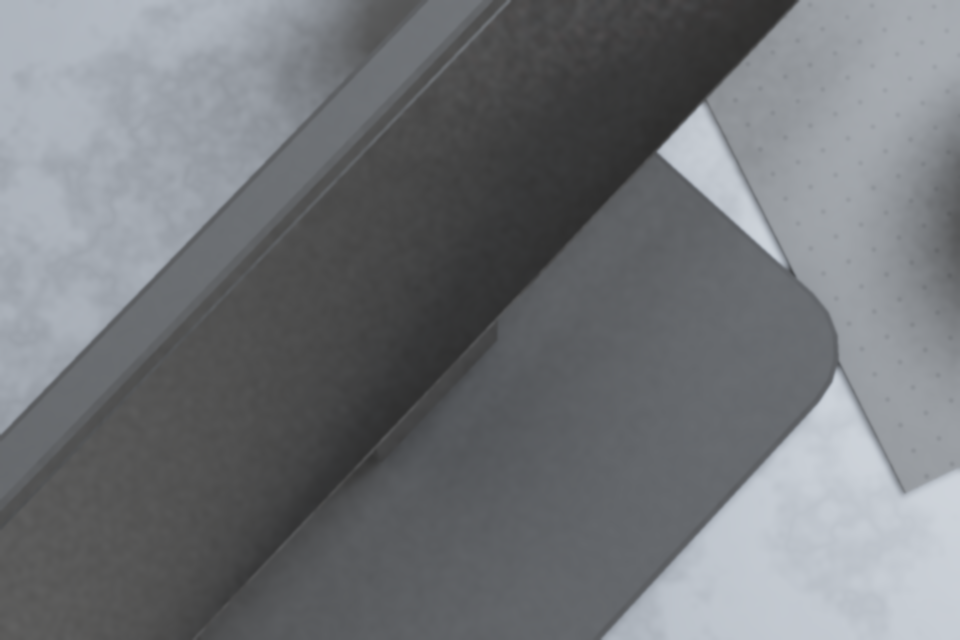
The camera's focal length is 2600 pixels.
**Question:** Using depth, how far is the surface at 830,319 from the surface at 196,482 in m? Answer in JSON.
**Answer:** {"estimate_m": 0.387}

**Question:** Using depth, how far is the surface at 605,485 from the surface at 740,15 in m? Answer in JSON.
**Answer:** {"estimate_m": 0.237}

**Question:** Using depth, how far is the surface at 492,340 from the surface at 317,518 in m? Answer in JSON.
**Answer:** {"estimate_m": 0.081}

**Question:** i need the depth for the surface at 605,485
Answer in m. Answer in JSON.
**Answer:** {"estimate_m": 0.841}

